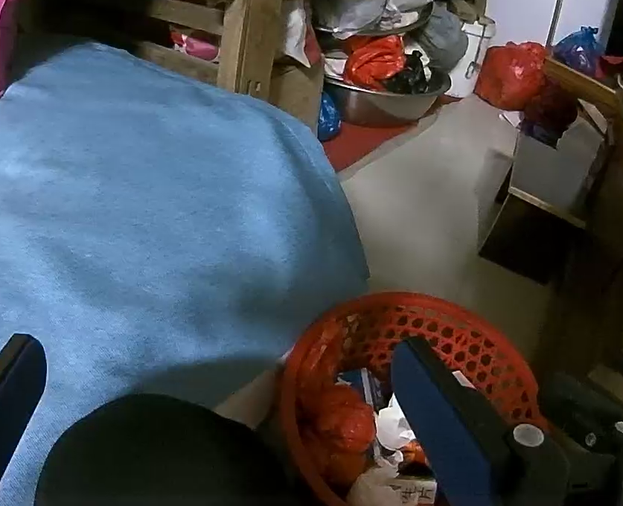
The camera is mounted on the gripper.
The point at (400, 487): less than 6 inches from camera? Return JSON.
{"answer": false}
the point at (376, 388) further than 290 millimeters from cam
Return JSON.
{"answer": true}
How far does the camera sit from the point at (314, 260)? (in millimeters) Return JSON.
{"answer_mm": 397}
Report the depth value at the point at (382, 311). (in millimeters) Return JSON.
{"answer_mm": 442}
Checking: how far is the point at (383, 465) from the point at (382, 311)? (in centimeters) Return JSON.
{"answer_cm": 15.0}
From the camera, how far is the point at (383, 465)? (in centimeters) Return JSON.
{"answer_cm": 35.0}
